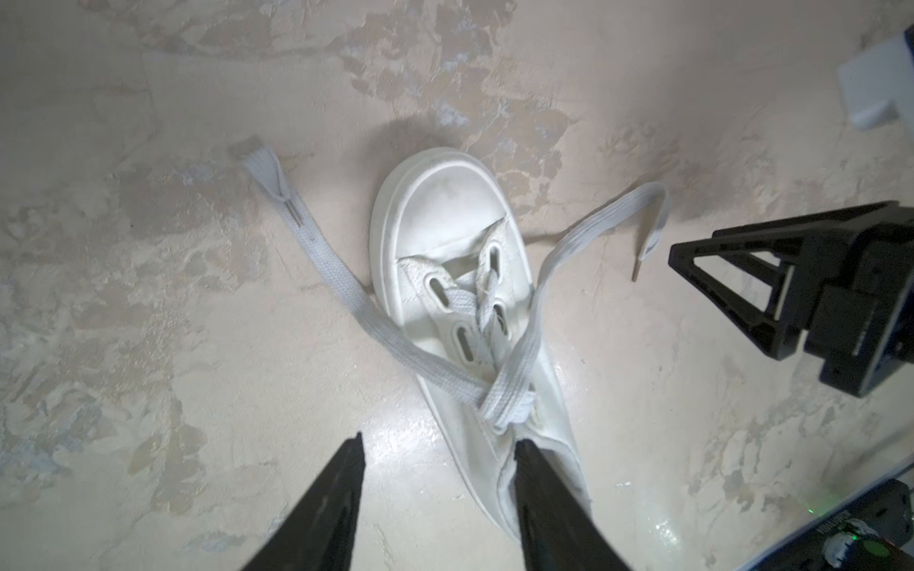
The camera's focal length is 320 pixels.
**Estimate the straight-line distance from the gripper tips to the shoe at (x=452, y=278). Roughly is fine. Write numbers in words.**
one hundred three millimetres

